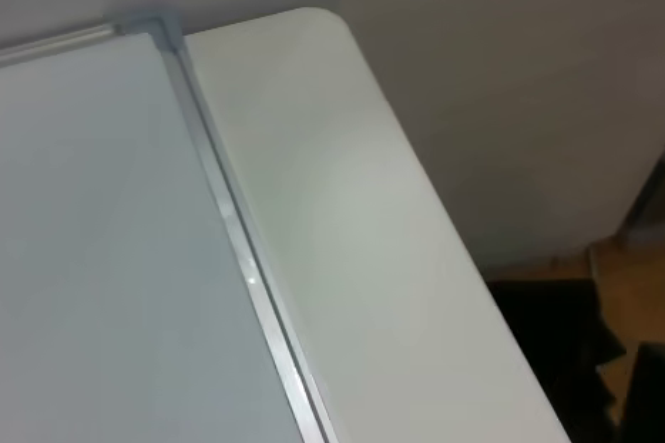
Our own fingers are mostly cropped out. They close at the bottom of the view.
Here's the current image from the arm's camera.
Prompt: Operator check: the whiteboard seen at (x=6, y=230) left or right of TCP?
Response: Left.

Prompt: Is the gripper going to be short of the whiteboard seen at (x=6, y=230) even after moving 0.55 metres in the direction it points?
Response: Nope.

